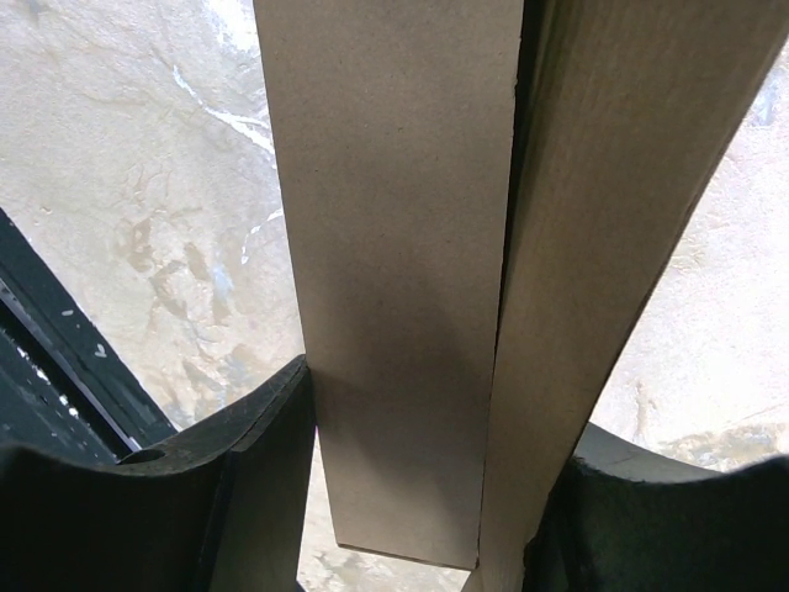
how far ahead along the gripper direction is the cardboard seen at [392, 105]
(in centimetres) Just the number. 0.6
